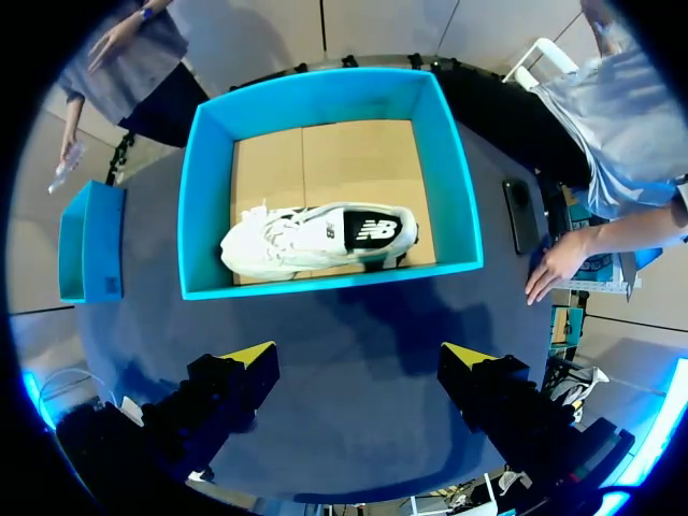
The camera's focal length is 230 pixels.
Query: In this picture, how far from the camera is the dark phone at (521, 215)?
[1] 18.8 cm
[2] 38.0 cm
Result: [2] 38.0 cm
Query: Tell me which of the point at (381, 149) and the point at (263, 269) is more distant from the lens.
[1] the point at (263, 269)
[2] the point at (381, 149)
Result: [2] the point at (381, 149)
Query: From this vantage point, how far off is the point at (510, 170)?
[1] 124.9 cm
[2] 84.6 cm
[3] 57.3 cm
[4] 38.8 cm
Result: [4] 38.8 cm
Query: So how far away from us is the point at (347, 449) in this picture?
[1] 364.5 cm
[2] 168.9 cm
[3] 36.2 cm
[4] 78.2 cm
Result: [3] 36.2 cm
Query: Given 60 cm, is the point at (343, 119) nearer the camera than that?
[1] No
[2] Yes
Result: [2] Yes
